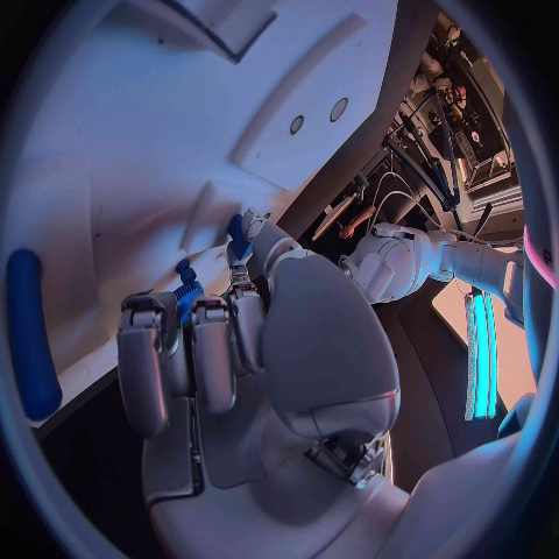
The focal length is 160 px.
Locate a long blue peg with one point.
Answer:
(28, 333)

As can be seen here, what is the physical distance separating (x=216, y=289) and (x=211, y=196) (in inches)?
7.90

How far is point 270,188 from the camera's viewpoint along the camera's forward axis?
144 mm

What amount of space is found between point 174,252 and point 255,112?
0.319ft

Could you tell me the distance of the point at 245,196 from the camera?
0.389 ft

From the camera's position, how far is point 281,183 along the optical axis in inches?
5.52

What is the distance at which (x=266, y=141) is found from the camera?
0.271 ft

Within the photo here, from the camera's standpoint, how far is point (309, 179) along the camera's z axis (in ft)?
0.65

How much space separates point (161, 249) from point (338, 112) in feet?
0.54

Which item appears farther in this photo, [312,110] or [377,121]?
[377,121]

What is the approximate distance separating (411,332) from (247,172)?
8.278 feet

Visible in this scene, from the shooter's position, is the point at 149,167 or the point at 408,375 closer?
the point at 149,167

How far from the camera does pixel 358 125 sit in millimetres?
155

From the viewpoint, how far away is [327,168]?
0.23 metres

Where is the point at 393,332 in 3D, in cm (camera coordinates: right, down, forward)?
(181.2, 65.5, 196.3)

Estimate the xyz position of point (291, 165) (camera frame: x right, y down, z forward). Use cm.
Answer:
(1.5, -8.3, 12.9)

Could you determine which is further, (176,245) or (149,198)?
(176,245)

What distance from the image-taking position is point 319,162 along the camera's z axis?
0.565ft
